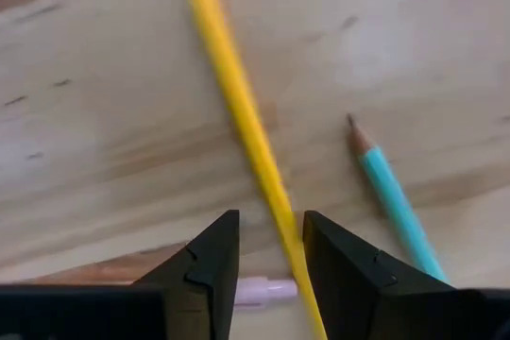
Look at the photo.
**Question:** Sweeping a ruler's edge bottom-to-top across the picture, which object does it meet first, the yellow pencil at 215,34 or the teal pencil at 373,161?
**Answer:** the teal pencil

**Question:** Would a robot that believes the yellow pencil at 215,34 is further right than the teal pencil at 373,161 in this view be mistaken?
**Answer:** yes

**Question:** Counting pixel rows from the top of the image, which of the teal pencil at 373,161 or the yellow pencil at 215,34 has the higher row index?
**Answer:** the teal pencil

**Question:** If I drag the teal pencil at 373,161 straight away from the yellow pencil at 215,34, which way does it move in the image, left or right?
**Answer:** right

